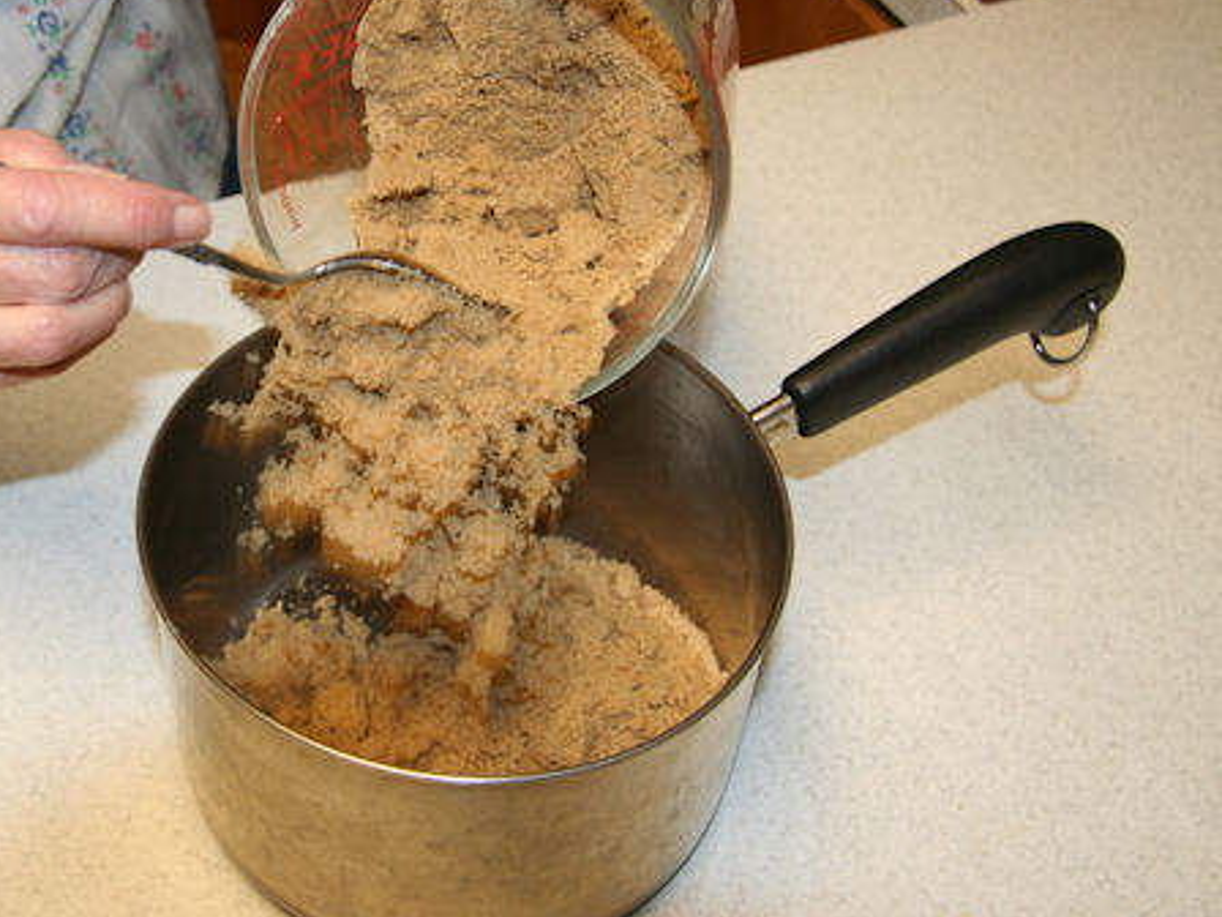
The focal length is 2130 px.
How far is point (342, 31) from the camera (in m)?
0.542
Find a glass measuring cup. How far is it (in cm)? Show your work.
Pixel: (334, 110)
Edges: (241, 110), (737, 50)
Size in the image = √((737 − 241)² + (110 − 50)²) = 500 px
Real size ≈ 12.7 cm
Depth = focal length × real size ÷ size in the image = 2130 × 12.7 ÷ 500 = 54.1 cm
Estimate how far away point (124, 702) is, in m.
0.578
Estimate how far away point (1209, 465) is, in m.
0.632
